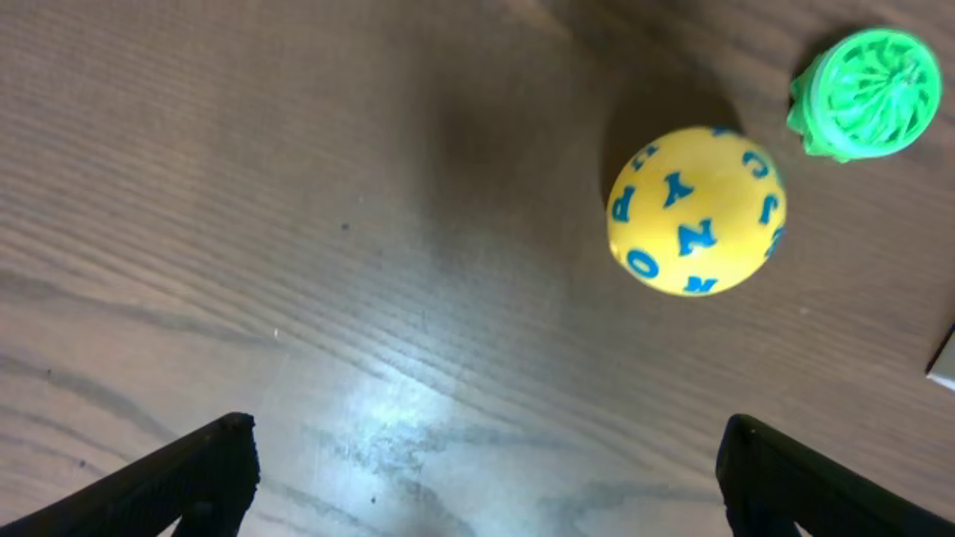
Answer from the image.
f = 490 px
After mirroring the image horizontally, which of the two has the larger x coordinate, the green ridged toy or the yellow letter ball? -> the yellow letter ball
Laying a cloth over one half of the frame, right or left, which half leaves the yellow letter ball covered? -> right
Moving sideways, through which edge could the green ridged toy leave the frame after the shorter trip: left or right? -> right
